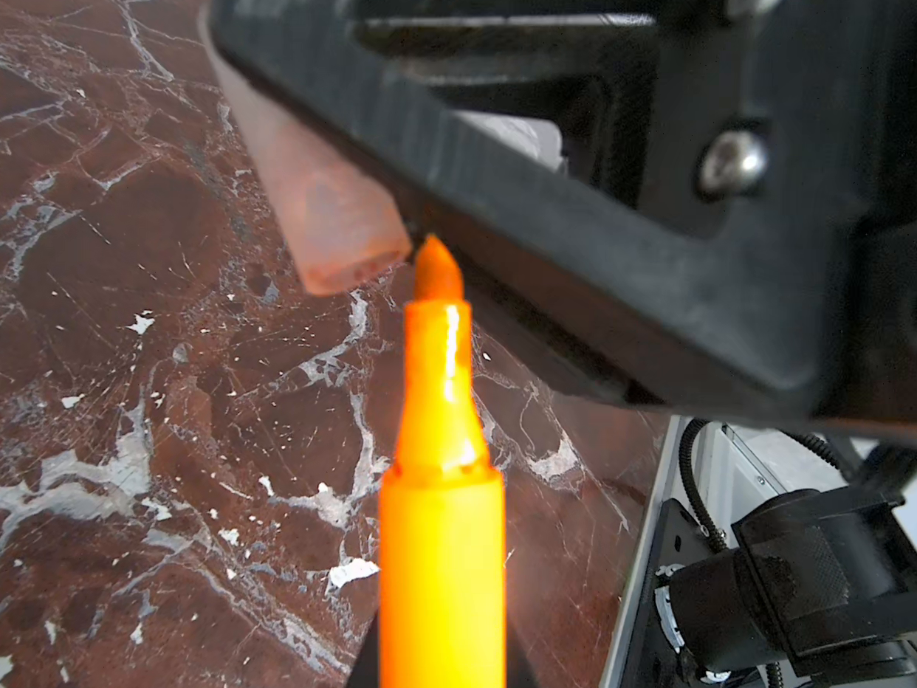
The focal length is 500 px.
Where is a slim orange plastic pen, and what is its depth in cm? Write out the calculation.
Location: (441, 599)
Endpoints: (379, 516), (505, 516)
Span in the image = 505 - 379 = 126 px
True span ~ 1.5 cm
Depth = focal length * true span / span in the image = 500 * 1.5 / 126 = 6.0 cm
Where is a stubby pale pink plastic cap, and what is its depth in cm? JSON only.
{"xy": [330, 222], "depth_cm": 6.4}
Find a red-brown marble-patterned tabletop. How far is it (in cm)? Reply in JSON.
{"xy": [7, 307], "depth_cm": 22.0}
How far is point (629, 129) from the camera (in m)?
0.09
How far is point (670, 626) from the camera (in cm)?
33.9
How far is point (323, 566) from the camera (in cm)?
23.9
